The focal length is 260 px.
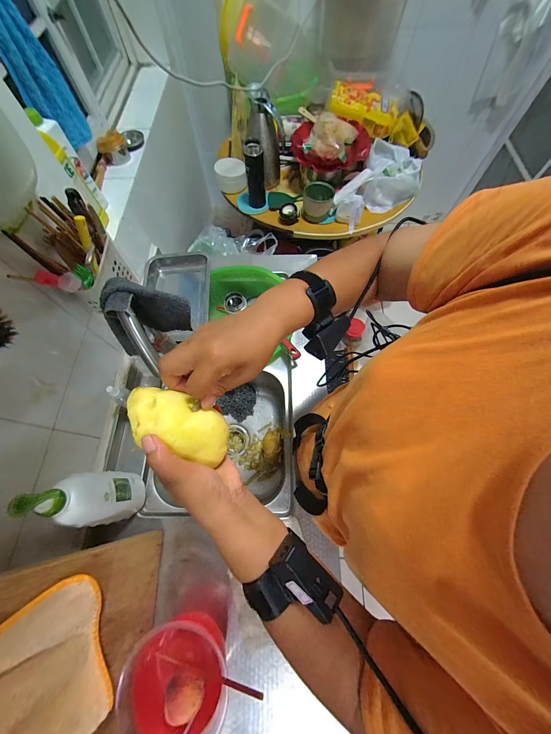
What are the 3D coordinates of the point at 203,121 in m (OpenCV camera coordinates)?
(-0.278, -0.944, 1.005)

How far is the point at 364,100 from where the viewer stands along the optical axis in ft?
2.660

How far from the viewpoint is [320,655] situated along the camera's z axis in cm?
23.5

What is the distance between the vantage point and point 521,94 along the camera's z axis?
41.54 inches

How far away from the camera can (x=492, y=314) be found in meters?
0.201

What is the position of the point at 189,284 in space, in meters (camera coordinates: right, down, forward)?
(-0.283, -0.270, 0.854)

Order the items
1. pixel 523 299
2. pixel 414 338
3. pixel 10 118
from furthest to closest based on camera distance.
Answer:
1. pixel 10 118
2. pixel 414 338
3. pixel 523 299

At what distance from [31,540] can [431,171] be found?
1.938 meters

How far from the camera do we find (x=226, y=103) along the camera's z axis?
953mm

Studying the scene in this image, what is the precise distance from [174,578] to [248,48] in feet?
4.997

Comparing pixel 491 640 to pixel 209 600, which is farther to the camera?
pixel 209 600

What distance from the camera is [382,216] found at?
3.085ft

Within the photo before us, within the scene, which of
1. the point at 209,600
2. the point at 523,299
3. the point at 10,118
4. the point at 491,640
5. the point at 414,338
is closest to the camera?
the point at 491,640

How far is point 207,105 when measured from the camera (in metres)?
0.955

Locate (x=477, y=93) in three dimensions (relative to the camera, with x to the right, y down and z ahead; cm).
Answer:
(80.0, -108.8, 104.9)

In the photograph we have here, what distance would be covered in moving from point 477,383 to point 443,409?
0.031 m

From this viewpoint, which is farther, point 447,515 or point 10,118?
point 10,118

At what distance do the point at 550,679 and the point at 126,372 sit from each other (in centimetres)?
76.7

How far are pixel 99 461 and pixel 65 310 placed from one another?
1.069 ft

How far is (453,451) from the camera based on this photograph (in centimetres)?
19.5

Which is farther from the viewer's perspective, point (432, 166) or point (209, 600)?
point (432, 166)

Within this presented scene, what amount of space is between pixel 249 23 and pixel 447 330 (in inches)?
46.42

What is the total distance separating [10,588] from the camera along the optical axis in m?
0.316
